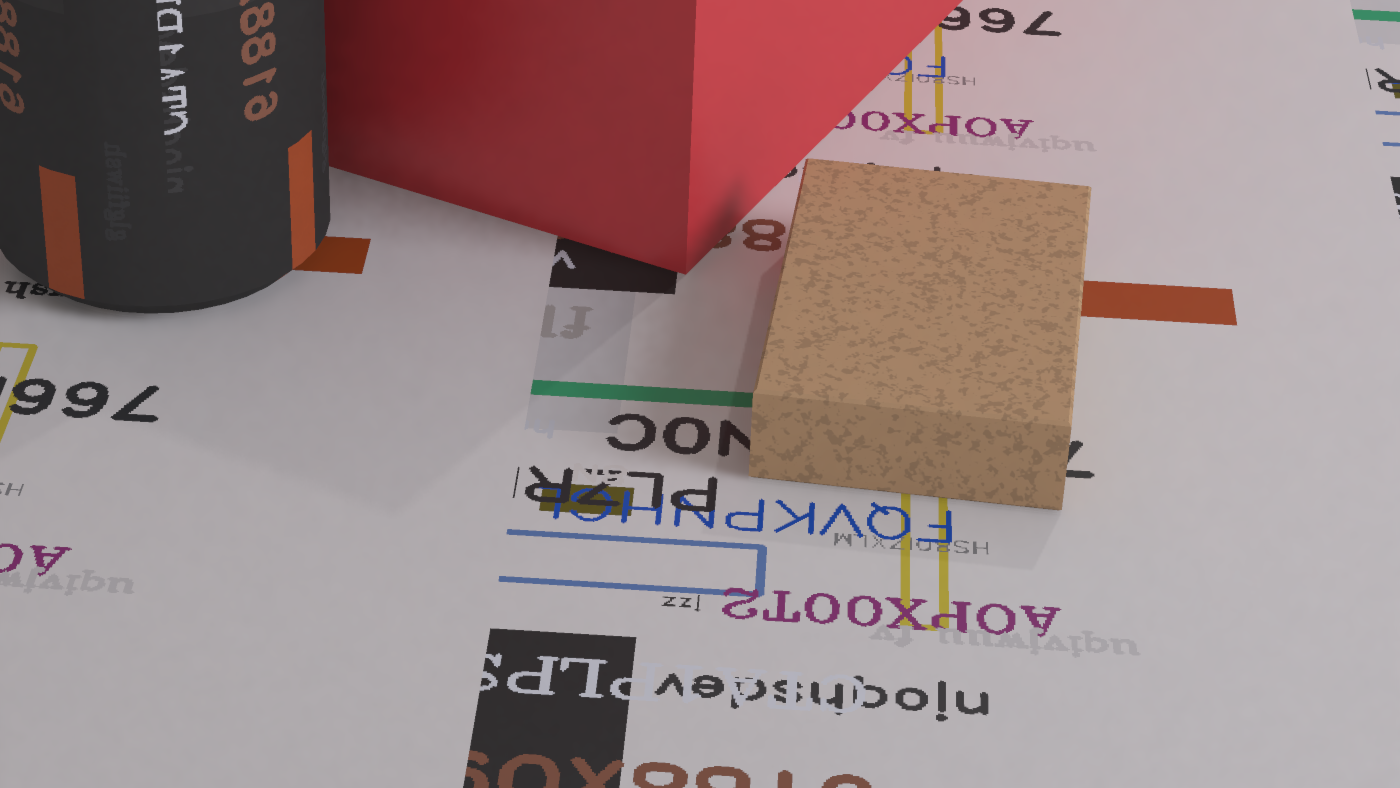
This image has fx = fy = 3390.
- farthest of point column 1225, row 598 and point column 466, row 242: point column 466, row 242
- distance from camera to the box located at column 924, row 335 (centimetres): 81.9
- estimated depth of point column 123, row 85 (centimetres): 81.8
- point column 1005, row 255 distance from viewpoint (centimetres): 85.1
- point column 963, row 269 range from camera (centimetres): 84.5
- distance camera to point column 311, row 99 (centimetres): 85.4
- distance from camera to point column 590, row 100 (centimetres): 87.2
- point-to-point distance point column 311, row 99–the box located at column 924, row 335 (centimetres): 16.8
